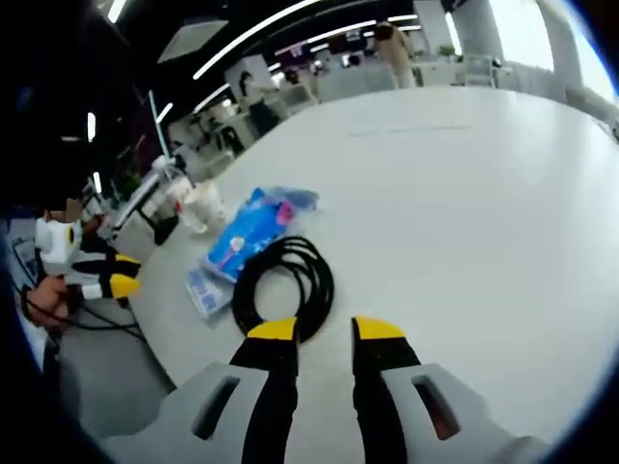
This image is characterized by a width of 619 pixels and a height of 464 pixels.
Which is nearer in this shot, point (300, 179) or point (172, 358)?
point (172, 358)

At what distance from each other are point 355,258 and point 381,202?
0.089 meters

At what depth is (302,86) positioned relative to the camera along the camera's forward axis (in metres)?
2.303

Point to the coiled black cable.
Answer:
(283, 282)

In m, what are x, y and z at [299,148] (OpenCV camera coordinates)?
(-0.050, -0.207, 0.509)

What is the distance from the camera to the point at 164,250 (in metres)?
0.402

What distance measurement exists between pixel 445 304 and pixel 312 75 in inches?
136.66

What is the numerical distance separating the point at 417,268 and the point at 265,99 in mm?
3612

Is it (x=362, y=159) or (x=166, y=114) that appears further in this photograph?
(x=166, y=114)

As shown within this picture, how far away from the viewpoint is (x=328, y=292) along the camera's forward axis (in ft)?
0.571

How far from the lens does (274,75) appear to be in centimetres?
301.7

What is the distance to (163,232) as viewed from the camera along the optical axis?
44.4cm

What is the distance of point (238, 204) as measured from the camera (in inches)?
15.80

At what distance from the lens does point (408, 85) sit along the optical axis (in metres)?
2.024

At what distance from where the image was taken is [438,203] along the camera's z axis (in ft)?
0.705

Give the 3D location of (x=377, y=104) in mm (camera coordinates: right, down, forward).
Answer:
(208, -433, 611)

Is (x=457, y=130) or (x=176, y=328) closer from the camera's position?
(x=176, y=328)

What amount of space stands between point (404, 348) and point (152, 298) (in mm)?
431
